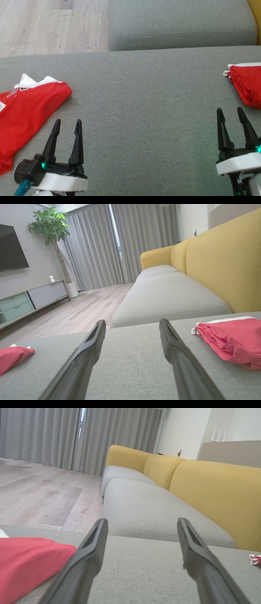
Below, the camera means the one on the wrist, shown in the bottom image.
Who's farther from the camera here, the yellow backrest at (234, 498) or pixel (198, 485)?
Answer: Pixel (198, 485)
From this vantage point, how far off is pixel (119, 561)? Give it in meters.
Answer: 0.347 meters
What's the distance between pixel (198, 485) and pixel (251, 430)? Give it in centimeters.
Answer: 90.3 centimeters
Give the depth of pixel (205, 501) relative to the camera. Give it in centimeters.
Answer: 112.5 centimeters
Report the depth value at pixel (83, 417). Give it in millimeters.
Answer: 3370 millimeters
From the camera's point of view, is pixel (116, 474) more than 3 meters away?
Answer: No
